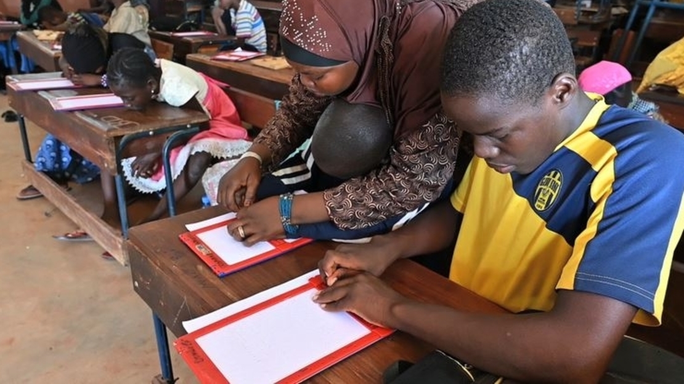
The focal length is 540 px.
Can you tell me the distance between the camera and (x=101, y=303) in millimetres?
2268

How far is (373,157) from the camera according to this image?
1032 mm

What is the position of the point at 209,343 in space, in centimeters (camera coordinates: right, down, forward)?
(-20, 23, 83)

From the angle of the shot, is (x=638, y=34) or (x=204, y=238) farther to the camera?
(x=638, y=34)

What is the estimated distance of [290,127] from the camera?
1.38 m

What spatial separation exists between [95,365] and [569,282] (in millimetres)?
1751

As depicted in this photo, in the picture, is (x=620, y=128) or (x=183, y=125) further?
(x=183, y=125)

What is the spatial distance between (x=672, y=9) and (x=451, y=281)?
14.1 feet

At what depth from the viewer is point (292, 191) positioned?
1.30 m

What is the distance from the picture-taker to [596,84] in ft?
5.47

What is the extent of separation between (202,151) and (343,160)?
157 cm

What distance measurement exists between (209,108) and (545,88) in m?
1.96

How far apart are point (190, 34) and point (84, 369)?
357 centimetres

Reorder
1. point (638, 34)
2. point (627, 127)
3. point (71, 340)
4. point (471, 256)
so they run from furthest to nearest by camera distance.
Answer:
point (638, 34)
point (71, 340)
point (471, 256)
point (627, 127)

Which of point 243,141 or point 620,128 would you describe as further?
point 243,141

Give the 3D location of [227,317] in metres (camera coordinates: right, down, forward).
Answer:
(-0.19, 0.21, 0.89)

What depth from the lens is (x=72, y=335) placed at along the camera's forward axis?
2.08m

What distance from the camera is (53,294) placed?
2324 mm

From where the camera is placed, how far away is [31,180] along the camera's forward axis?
10.3 ft

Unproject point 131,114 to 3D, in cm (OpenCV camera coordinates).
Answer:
(-88, -32, 226)

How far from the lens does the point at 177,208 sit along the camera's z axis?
2801 mm

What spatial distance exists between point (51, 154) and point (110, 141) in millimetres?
1325

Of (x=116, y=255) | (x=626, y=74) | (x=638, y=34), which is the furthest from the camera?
(x=638, y=34)
